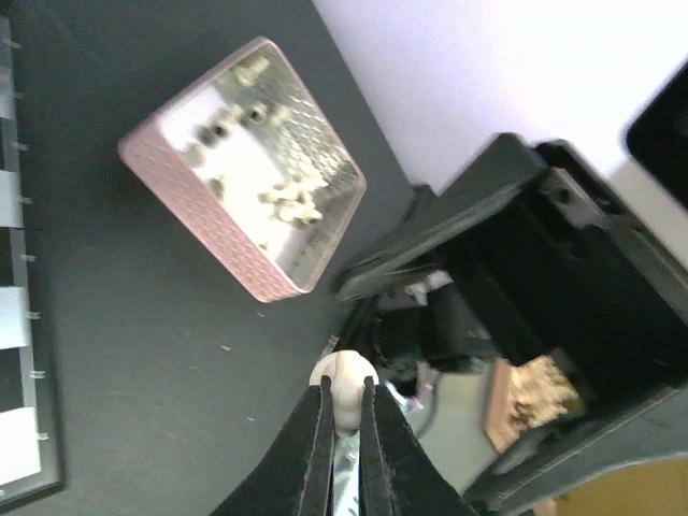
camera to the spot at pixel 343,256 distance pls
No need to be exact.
Somewhere near 480 millimeters.
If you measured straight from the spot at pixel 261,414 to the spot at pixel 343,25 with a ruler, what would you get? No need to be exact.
Around 528 millimeters.
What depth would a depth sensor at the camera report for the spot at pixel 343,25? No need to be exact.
That's 595 millimeters.
